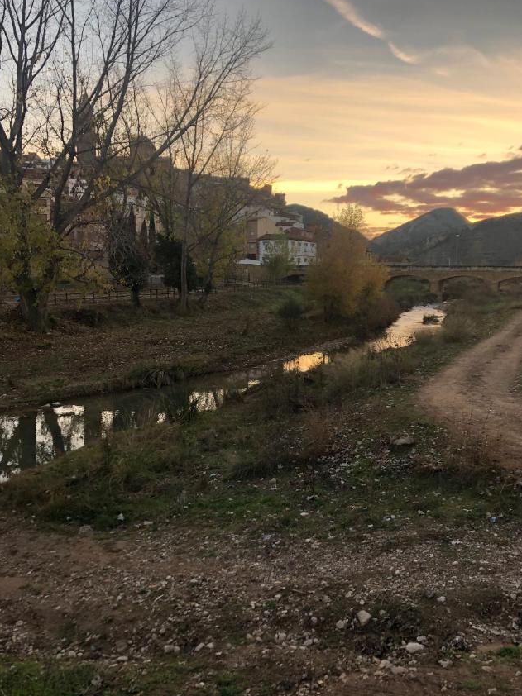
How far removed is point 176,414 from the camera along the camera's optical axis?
53.1 ft

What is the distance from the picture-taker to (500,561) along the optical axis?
21.6 feet

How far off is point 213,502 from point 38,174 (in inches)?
1270

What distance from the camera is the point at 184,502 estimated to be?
31.4 ft

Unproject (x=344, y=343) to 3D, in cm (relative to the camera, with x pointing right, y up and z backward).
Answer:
(584, 33, -3472)

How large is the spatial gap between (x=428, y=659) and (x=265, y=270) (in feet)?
229

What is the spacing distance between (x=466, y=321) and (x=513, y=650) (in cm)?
2863

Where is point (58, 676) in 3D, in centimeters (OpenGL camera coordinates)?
(-204, -330, -502)

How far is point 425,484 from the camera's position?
362 inches

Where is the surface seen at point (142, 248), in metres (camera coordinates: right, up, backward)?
(-7.28, 6.15, -30.70)

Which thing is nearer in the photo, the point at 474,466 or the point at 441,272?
the point at 474,466

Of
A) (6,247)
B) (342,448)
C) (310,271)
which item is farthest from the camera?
(310,271)

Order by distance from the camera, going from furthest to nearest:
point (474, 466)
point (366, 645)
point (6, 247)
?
point (6, 247) → point (474, 466) → point (366, 645)

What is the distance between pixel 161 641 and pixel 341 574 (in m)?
2.44

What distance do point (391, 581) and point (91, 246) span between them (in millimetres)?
24093

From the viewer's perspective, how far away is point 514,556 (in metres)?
6.68

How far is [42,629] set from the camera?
620 cm

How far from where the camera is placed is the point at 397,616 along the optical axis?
18.7 ft

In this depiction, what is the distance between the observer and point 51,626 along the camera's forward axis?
6.25m

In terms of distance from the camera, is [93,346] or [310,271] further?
[310,271]

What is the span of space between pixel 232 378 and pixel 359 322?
19.5m

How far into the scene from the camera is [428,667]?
191 inches

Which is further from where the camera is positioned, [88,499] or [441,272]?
[441,272]
